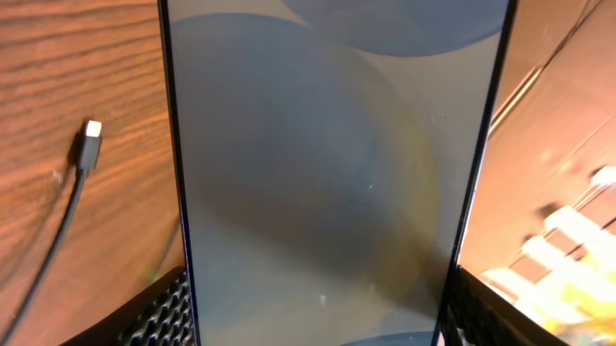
Q: how far away is point (377,39) from the camera in this shot
Answer in centimetres. Leave out the unit.
A: 7.2
Q: Tell me the distance from the viewpoint to point (507,25). Answer in centimetres. Leave out the unit.
A: 6.7
Q: Need depth of point (444,163) from the camera. Answer in centimetres. Leave out the unit.
A: 7.9
Q: How far off is point (310,306) from point (507,25) (centimetres)? Leave out the unit.
A: 8.6
Q: So which is further, point (593,219) or point (310,306)?
A: point (593,219)
